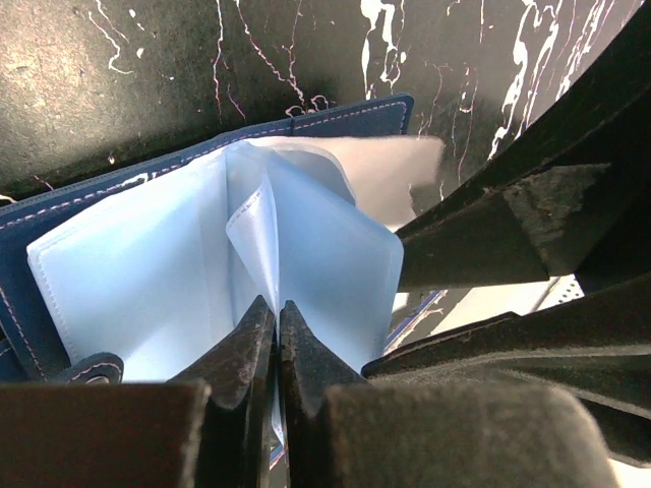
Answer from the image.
- Ranking the point at (388, 163) and the point at (67, 228) by distance from the camera, which comes out farther?
- That's the point at (388, 163).
- The point at (629, 371) from the point at (250, 24), distance? [millimetres]
- Around 137 millimeters.
- What is the distance between the camera and the point at (629, 371)? [millimetres]
- About 112 millimeters.
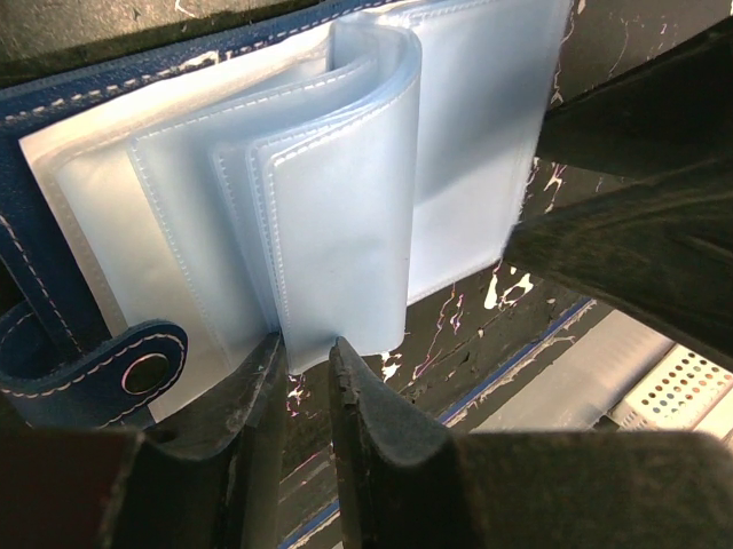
- Ranking the point at (45, 87) and the point at (201, 222) by distance from the camera, which comes out farther?
- That's the point at (201, 222).
- The point at (102, 407) from the point at (582, 148), distance? [millimetres]
- Around 159 millimeters.
- What is the distance between the camera and the point at (206, 464)? [millimetres]
- About 43 millimeters.
